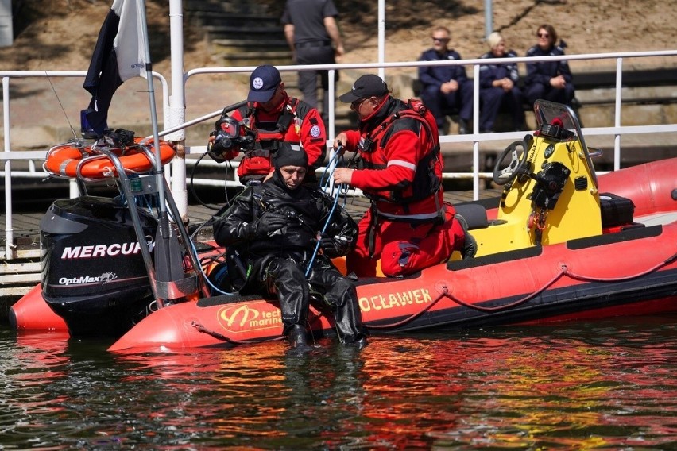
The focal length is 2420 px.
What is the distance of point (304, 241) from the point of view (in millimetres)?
15320

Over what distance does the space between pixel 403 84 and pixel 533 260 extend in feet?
34.1

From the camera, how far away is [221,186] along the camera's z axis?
22.4 metres

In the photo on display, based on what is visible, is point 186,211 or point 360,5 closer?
point 186,211

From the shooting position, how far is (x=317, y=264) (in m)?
15.5

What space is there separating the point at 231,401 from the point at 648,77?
14.6m

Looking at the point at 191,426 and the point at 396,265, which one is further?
the point at 396,265

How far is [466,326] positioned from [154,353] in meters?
2.38

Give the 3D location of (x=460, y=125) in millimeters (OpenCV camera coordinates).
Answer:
(1156, -952, 22937)

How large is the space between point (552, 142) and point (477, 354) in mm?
2912

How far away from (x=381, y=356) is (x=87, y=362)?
1.79 metres

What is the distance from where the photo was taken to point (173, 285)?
50.6ft

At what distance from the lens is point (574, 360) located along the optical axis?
564 inches

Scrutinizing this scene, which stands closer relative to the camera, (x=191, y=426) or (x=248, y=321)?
(x=191, y=426)

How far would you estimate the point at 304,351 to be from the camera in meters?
14.7

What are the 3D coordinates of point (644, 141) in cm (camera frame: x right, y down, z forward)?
(317, -87, 2511)

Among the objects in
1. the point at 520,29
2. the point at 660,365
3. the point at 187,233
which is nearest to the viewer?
the point at 660,365

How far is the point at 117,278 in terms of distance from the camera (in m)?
15.4

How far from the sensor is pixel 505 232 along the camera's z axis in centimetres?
1736

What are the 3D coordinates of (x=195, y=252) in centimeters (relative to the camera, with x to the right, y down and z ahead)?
(-94, 17, 1581)

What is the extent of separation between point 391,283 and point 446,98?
738cm

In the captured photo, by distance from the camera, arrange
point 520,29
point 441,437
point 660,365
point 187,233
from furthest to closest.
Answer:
1. point 520,29
2. point 187,233
3. point 660,365
4. point 441,437

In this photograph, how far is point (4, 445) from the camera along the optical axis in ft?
37.9
